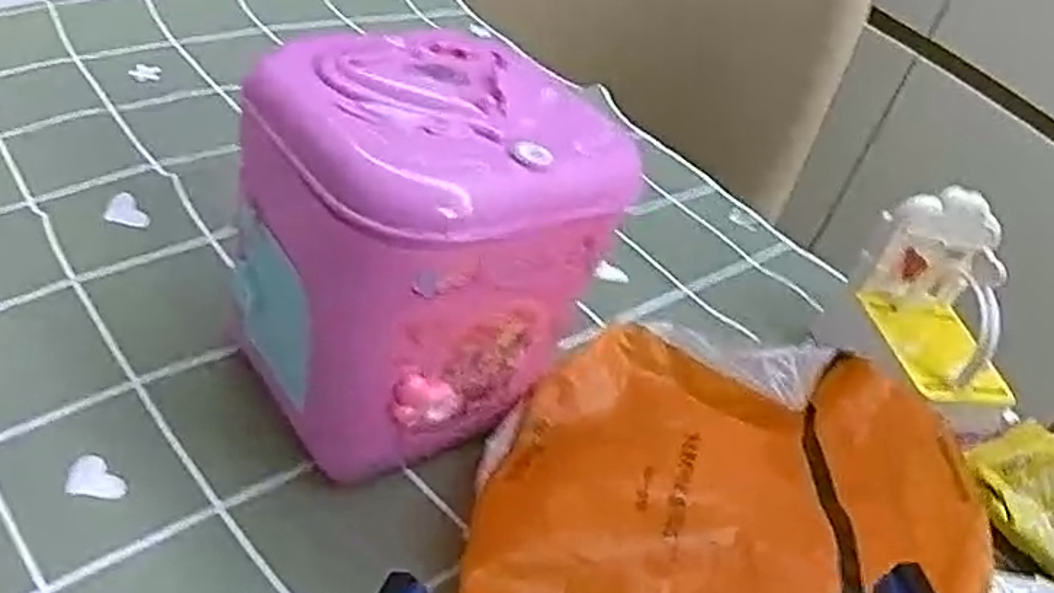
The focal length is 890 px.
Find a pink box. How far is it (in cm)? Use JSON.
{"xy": [434, 204], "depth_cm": 16.5}
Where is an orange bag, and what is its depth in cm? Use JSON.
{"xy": [675, 545], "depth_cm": 17.2}
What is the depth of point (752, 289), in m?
0.366
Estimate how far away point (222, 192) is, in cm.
28.3
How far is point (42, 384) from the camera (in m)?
0.199
